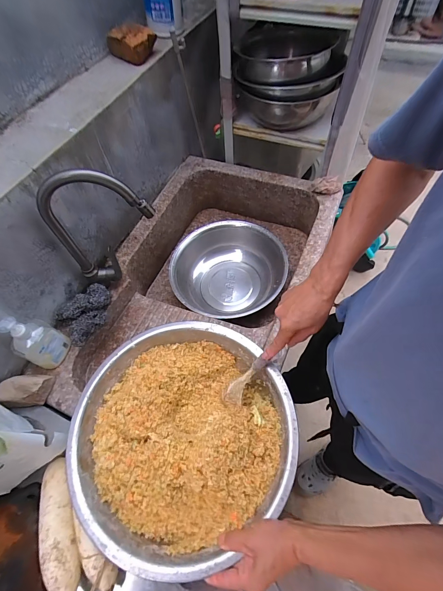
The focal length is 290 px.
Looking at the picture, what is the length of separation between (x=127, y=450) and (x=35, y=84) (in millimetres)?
746

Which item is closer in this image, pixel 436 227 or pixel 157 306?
pixel 436 227

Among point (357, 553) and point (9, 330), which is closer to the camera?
point (357, 553)

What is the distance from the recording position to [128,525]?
0.472 meters

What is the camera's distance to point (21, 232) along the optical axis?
56.3cm

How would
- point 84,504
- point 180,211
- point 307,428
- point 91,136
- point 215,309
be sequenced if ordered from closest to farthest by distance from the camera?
point 84,504 < point 91,136 < point 215,309 < point 180,211 < point 307,428

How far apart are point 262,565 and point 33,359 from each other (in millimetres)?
558

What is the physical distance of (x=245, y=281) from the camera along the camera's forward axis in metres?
0.969

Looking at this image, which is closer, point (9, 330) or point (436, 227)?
point (436, 227)

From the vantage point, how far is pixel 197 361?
1.965 feet

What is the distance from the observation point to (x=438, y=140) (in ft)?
0.911

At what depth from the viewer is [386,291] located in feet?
1.055

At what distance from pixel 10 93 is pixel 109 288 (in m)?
0.435

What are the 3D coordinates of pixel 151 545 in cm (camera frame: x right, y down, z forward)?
(-10.6, 37.9, 44.4)

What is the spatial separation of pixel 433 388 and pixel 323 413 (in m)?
1.025

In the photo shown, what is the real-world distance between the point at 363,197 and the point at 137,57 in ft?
2.180

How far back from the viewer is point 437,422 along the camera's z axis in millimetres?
257

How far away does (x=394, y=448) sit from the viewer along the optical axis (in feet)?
1.133

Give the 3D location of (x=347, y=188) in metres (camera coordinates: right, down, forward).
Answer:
(0.622, -0.529, 1.456)

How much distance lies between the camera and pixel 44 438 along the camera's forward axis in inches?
19.30

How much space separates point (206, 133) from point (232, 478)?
3.376 feet

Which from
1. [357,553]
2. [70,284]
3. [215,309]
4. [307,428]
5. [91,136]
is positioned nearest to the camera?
[357,553]

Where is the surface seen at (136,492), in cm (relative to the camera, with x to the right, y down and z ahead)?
(-13.9, 32.0, 47.8)
